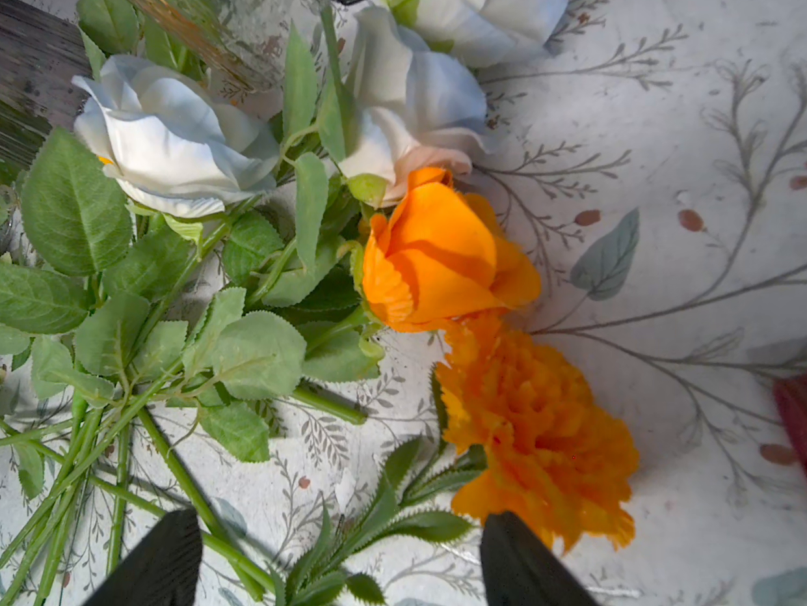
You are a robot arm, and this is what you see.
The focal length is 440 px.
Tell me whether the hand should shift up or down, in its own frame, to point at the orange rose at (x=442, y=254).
Up.

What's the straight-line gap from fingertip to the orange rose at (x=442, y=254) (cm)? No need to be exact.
8 centimeters.

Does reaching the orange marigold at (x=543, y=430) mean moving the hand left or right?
Right.

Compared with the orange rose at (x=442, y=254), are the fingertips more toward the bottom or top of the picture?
Bottom.

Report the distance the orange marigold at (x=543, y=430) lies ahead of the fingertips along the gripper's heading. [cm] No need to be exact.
3 centimeters.

